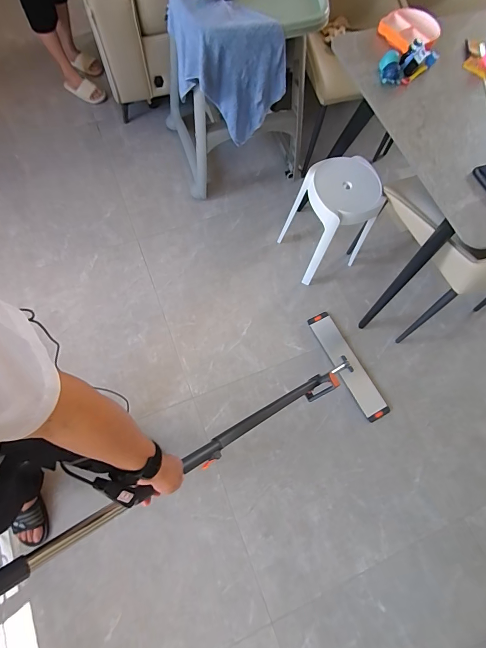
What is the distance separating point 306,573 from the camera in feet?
3.834

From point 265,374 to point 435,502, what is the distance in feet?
2.676

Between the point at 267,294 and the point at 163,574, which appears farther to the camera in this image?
the point at 267,294

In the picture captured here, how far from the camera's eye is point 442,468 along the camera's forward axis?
51.72 inches

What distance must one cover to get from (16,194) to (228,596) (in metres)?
1.989

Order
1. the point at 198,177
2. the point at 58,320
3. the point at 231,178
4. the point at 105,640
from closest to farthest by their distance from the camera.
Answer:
the point at 105,640 < the point at 58,320 < the point at 198,177 < the point at 231,178

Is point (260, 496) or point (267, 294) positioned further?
point (267, 294)

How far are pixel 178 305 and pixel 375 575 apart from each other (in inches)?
50.56

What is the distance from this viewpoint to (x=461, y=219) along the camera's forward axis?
801 mm

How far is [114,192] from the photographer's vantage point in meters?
1.696

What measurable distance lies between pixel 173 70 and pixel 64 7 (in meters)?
0.713

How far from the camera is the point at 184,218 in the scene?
1.660 m

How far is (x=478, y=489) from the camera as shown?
4.233 ft

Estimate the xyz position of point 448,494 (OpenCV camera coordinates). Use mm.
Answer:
(807, 668, 1296)

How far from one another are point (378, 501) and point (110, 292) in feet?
4.593

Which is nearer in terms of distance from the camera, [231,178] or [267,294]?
[267,294]

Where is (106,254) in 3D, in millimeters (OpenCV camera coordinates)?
(-642, -326, 1554)

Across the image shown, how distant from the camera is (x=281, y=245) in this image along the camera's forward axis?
64.81 inches

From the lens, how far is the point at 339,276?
1.645m

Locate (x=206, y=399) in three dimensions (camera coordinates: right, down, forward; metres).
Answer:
(-0.148, 0.311, 1.360)

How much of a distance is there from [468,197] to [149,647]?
5.431ft

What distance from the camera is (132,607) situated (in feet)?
3.708

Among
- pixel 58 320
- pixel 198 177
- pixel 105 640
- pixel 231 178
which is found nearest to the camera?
pixel 105 640
